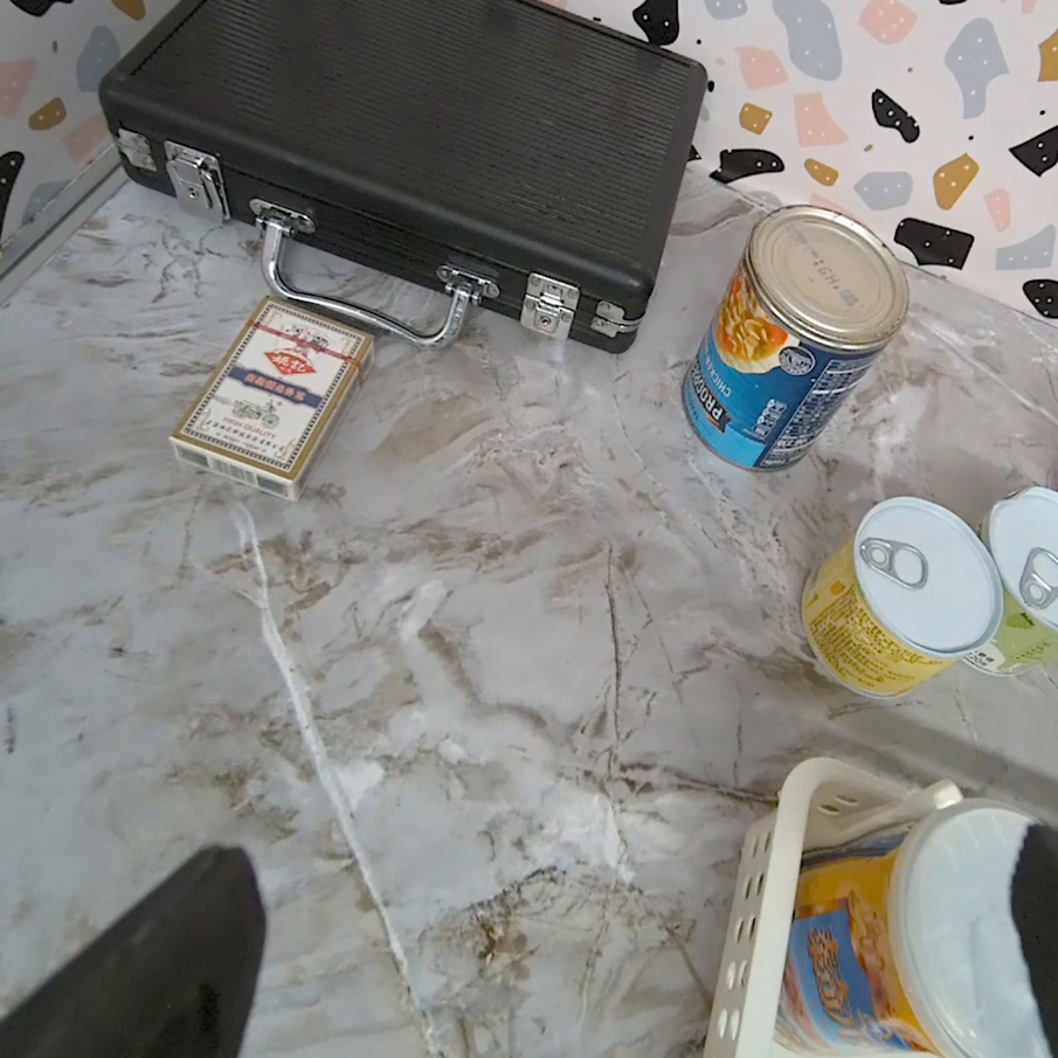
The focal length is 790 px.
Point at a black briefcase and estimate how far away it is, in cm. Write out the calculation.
Pixel: (360, 101)
Endpoints: (138, 45), (663, 245)
Apparent size = √((663 − 138)² + (245 − 45)²) = 562 px
True size ≈ 28.9 cm
Distance from the camera = focal length × true size / apparent size = 790 × 28.9 / 562 = 40.6 cm
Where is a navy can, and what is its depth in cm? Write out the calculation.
Pixel: (811, 310)
Endpoints: (721, 305), (862, 376)
Apparent size = √((862 − 721)² + (376 − 305)²) = 158 px
True size ≈ 7.6 cm
Distance from the camera = focal length × true size / apparent size = 790 × 7.6 / 158 = 38.0 cm
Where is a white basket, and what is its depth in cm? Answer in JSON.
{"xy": [835, 802], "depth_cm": 29.1}
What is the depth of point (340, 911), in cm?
30.1
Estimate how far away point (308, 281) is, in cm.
43.9
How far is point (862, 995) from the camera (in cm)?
23.1
